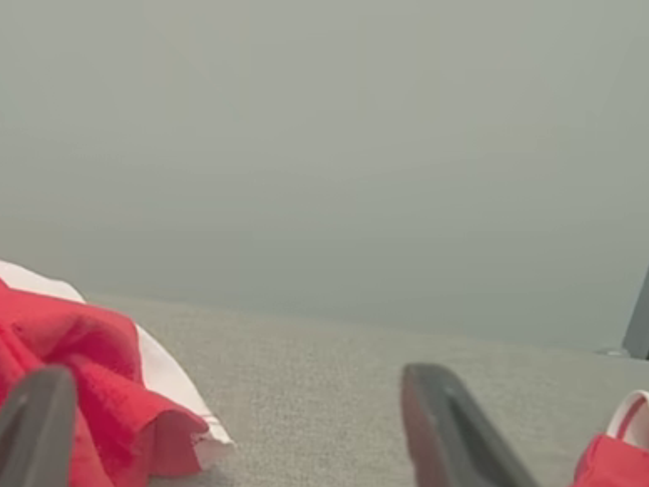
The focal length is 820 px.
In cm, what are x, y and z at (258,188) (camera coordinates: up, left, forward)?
(4.7, 5.9, 72.4)

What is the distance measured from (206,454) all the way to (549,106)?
0.51 m

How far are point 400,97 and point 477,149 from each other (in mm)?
80

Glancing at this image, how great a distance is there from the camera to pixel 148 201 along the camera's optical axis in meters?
0.72

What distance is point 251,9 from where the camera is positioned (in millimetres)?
673

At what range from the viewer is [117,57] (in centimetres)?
68.1

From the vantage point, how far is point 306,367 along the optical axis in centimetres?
41.0

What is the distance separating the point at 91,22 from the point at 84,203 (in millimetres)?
153

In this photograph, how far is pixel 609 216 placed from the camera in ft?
2.44

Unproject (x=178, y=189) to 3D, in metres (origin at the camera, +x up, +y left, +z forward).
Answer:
(0.046, 0.129, 0.723)

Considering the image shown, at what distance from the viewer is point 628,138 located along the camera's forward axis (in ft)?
2.36

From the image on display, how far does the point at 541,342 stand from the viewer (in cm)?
78.7

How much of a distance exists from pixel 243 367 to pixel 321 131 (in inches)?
13.63

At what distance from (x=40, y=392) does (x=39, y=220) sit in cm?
67.5

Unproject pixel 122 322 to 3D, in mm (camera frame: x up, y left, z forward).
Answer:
(-28, 72, 287)

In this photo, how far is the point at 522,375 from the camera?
1.434ft

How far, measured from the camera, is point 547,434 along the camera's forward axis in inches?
14.77

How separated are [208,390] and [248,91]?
1.233ft
